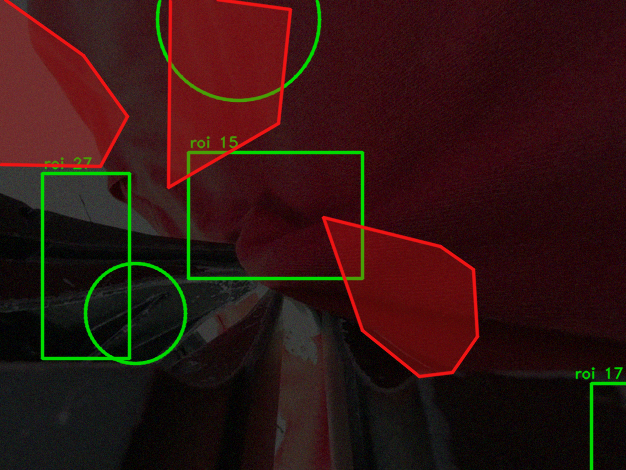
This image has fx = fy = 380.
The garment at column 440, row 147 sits 85 mm from the camera.
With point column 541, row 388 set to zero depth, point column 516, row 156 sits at 37 mm.
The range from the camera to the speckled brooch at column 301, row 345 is 180 mm.
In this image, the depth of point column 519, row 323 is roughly 87 mm.
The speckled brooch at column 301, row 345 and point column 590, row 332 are 125 mm apart.
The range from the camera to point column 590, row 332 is 76 mm.
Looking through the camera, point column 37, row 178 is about 544 mm away.
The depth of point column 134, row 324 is 141 mm.
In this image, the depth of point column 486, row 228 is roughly 81 mm.
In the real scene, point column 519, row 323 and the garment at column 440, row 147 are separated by 44 mm, point to point.
